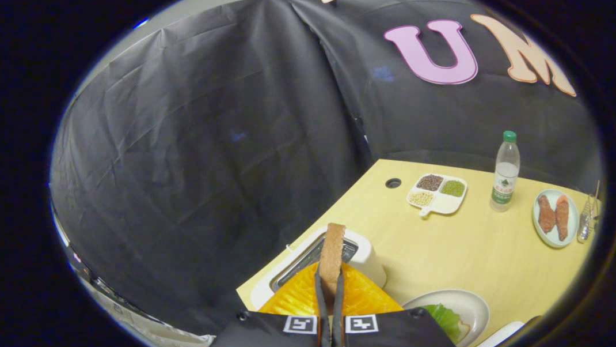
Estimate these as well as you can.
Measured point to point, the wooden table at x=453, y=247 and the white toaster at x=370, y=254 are 231 millimetres apart.
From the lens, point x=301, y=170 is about 766 millimetres away.
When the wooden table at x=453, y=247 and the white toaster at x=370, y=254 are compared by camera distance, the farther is the wooden table.
